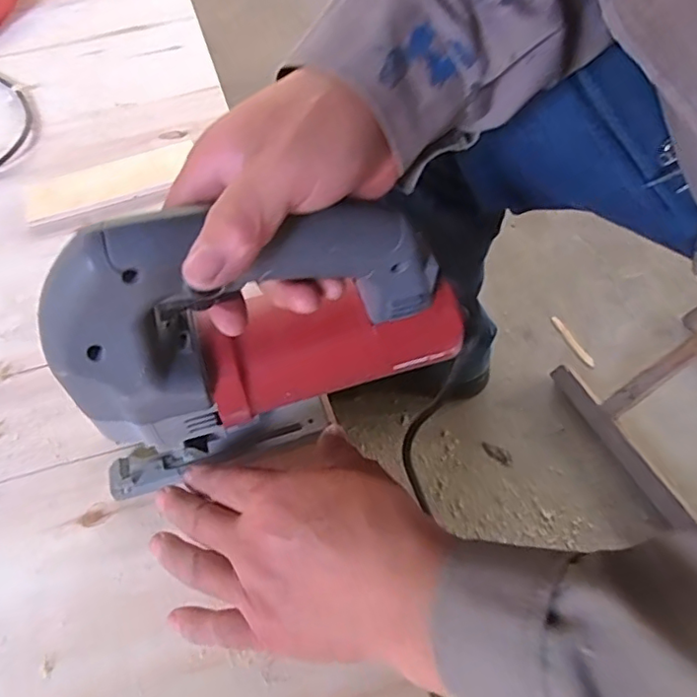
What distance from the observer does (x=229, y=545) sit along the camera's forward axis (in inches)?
12.27

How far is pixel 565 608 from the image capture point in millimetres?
226

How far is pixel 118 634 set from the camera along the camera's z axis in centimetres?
35.2

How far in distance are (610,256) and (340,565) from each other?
75.3 centimetres

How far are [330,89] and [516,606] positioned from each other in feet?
0.722

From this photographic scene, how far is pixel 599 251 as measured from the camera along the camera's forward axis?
885mm

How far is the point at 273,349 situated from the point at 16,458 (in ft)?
0.746

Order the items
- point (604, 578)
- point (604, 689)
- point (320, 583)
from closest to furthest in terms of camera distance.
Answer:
point (604, 689)
point (604, 578)
point (320, 583)

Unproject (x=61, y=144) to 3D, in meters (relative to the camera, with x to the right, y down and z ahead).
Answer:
(-0.328, -0.234, 0.630)

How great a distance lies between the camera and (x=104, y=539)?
1.255ft

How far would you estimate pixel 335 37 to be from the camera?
10.01 inches

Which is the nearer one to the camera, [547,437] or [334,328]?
[334,328]

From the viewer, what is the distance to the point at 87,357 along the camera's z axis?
0.274m

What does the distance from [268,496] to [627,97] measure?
31.8cm

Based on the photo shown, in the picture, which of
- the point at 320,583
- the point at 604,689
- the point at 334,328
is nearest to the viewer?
the point at 604,689

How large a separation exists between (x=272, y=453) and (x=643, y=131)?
12.33 inches

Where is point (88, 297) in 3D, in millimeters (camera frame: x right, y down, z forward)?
(-117, -23, 251)

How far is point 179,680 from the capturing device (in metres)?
0.338

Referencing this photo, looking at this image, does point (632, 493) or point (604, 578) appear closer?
point (604, 578)

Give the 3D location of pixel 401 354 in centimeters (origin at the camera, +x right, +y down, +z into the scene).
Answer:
(3.1, 0.2, 35.7)

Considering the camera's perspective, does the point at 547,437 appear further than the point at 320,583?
Yes

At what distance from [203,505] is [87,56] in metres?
0.700

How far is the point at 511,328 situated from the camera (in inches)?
31.78
